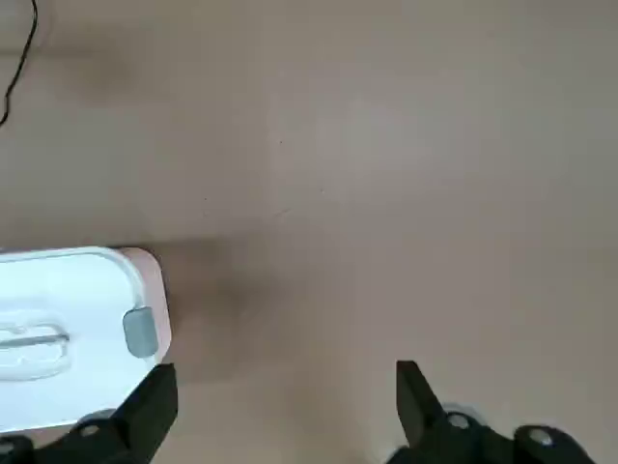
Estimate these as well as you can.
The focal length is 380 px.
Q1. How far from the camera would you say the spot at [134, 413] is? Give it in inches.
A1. 4.3 inches

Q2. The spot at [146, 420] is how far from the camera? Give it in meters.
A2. 0.116 meters

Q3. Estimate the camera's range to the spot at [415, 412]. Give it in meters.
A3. 0.108 meters

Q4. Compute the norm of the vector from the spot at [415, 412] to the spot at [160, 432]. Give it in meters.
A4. 0.085 meters

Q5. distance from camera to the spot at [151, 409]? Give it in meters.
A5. 0.120 meters

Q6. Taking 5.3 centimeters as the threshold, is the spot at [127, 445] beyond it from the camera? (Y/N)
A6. Y

